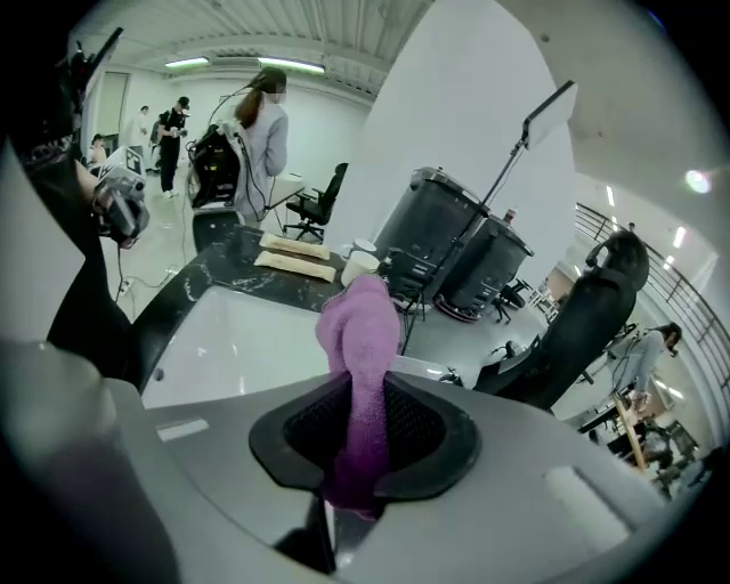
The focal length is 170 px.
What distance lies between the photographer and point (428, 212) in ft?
3.383

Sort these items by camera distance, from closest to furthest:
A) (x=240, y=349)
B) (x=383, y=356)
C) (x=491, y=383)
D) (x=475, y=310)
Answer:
1. (x=383, y=356)
2. (x=240, y=349)
3. (x=491, y=383)
4. (x=475, y=310)

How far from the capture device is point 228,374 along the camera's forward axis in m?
0.213

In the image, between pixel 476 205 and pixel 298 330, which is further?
pixel 476 205

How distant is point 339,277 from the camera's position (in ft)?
1.641

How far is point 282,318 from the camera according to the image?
1.106 ft

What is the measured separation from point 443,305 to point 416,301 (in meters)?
0.472

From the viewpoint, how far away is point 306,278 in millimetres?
441

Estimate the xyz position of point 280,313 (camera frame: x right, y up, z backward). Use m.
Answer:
(-0.186, -0.050, -0.343)

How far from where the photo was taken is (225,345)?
0.793 ft

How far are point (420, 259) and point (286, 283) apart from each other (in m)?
1.002

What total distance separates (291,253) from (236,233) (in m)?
0.197

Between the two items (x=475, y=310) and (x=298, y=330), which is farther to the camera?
(x=475, y=310)

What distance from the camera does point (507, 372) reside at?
51.7 cm

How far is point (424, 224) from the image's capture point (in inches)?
42.17

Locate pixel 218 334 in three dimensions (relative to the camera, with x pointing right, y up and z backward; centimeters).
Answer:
(-26.5, -8.0, -24.7)

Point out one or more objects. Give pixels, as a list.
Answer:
- cloth (361, 330)

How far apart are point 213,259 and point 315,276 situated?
268 mm
